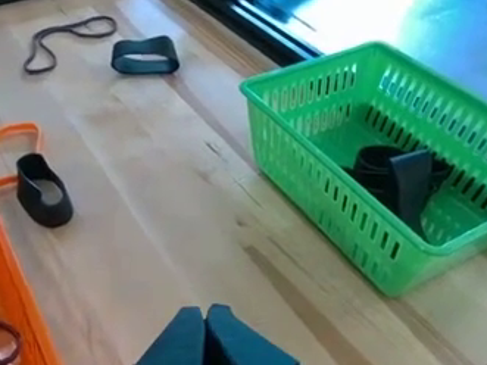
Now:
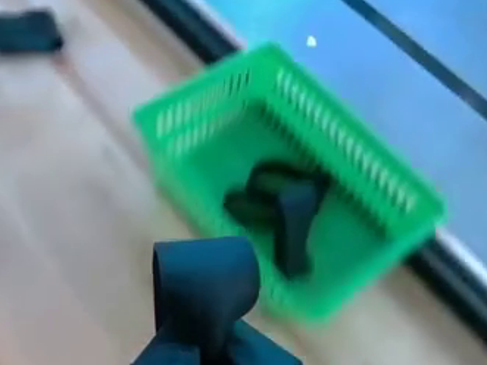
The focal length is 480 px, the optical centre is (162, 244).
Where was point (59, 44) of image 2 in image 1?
[175, 68]
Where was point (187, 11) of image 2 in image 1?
[294, 41]
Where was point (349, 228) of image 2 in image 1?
[471, 218]
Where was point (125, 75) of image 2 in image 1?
[233, 91]
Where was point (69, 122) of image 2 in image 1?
[178, 122]
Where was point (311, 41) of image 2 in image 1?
hidden
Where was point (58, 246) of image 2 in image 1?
[156, 213]
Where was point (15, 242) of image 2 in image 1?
[116, 206]
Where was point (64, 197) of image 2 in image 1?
[166, 176]
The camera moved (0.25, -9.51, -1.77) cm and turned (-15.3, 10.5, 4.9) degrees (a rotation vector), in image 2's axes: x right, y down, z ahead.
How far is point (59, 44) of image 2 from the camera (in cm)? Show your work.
Match in image 1: (175, 68)
Lens distortion: small
Corrected for the turn = (175, 68) rotated by (15.3, -10.5, -4.9) degrees = (57, -99)
Shift in y = -99 - 44 = -143 px
Pixels from centre = -99 - 244 = -343 px
Depth = (focal length * move down - pixels from centre * move ahead) / shift = (480 * (-9.51) - (-343) * (-1.77)) / (-143) = (-4564.8 - 607.11) / (-143) = -5171.91 / (-143) = 36.2 cm
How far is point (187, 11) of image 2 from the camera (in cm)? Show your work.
Match in image 1: (294, 41)
Lens distortion: small
Corrected for the turn = (294, 41) rotated by (15.3, -10.5, -4.9) degrees = (191, -133)
Shift in y = -133 - 11 = -144 px
Pixels from centre = -133 - 244 = -377 px
Depth = (focal length * move down - pixels from centre * move ahead) / shift = (480 * (-9.51) - (-377) * (-1.77)) / (-144) = (-4564.8 - 667.29) / (-144) = -5232.09 / (-144) = 36.3 cm
